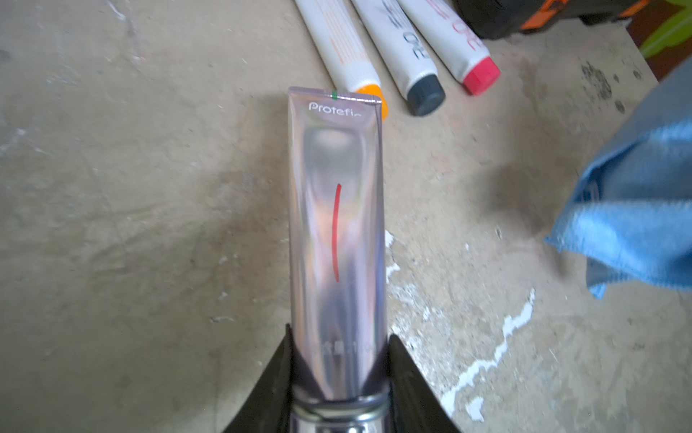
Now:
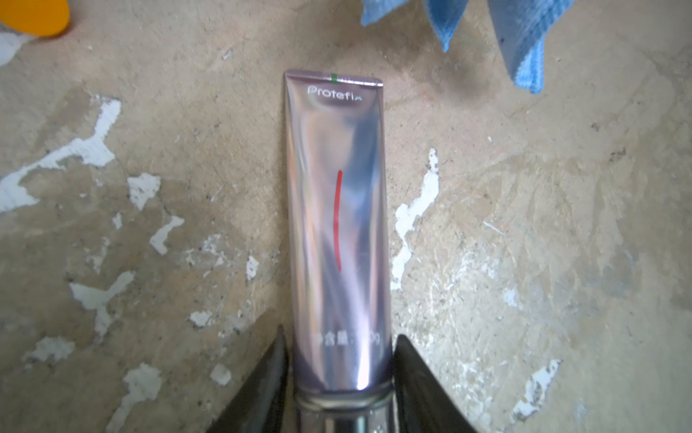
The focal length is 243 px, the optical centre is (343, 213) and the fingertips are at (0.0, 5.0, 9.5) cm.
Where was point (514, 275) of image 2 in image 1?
[558, 391]
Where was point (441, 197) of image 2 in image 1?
[531, 322]
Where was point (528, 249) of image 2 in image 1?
[570, 379]
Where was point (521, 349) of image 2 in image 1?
out of view
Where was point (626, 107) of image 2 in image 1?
[652, 317]
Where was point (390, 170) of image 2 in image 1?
[507, 291]
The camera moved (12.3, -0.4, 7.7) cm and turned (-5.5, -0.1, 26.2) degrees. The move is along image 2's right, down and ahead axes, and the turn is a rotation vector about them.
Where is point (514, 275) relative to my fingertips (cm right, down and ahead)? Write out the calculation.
Match in image 1: (558, 391)
Lens distortion: small
With the camera's turn undone = (558, 391) rotated by (5.5, 0.1, -26.2) degrees = (599, 253)
Disparity in x = 599 - 514 = 85 px
Pixels from centre = 599 - 343 = 256 px
Depth = (focal length · move right - pixels from centre · move ahead) / disparity = (243 · 12.3 - 256 · 7.7) / 85 = (2988.9 - 1971.2) / 85 = 1017.7 / 85 = 12.0 cm
Right of the camera ≈ 8.4 cm
Down from the camera ≈ 2.9 cm
From the fingertips = (right, down, depth) - fingertips = (8.4, 2.9, 12.0) - (0.0, 5.0, 9.5) = (8.4, -2.1, 2.5) cm
Between the fingers? no
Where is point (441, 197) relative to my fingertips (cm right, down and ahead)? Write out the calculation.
Match in image 1: (531, 322)
Lens distortion: small
With the camera's turn undone = (531, 322) rotated by (5.5, 0.1, -26.2) degrees = (551, 205)
Disparity in x = 551 - 441 = 110 px
Pixels from centre = 551 - 343 = 208 px
Depth = (focal length · move right - pixels from centre · move ahead) / disparity = (243 · 12.3 - 208 · 7.7) / 110 = (2988.9 - 1601.6) / 110 = 1387.3 / 110 = 12.6 cm
Right of the camera = (x - centre x) · depth / focal length = (441 - 343) · 12.6 / 243 = 5.1 cm
Down from the camera = (y - centre y) · depth / focal length = (197 - 213) · 12.6 / 243 = -0.8 cm
From the fingertips = (right, down, depth) - fingertips = (5.1, -0.8, 12.6) - (0.0, 5.0, 9.5) = (5.1, -5.8, 3.1) cm
Between the fingers? no
